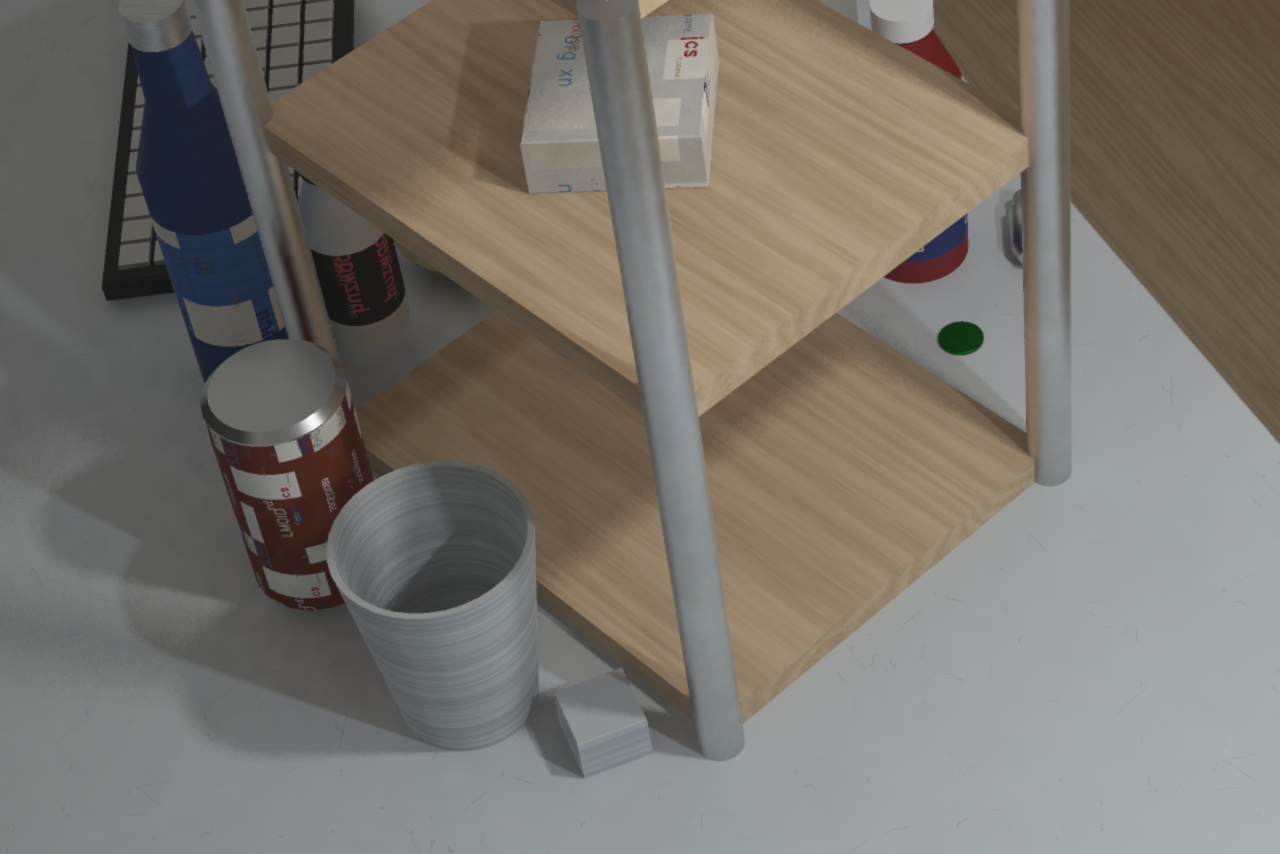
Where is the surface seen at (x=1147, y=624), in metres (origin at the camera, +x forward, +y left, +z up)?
(1.251, -0.227, -0.088)

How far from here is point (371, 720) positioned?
1.26 metres

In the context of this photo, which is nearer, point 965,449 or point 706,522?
point 706,522

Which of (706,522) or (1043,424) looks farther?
(1043,424)

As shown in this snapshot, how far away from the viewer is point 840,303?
3.701 ft

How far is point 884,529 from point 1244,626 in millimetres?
167

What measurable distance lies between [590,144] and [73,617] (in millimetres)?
368

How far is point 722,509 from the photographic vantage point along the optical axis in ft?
4.29

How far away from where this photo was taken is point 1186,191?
9.231 feet

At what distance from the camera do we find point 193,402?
142.0cm

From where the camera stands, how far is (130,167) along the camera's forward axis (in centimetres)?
152.9

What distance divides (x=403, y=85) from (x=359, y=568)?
21.4 centimetres

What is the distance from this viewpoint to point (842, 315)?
1410mm

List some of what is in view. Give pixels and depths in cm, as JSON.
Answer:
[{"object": "can", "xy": [287, 461], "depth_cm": 123.5}, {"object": "box", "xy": [569, 111], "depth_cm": 116.7}]

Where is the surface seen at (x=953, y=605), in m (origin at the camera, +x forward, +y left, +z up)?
(1.272, -0.143, -0.081)

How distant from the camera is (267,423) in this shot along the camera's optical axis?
123.0 cm

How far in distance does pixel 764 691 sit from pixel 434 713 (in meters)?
0.15

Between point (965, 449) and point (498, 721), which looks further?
point (965, 449)
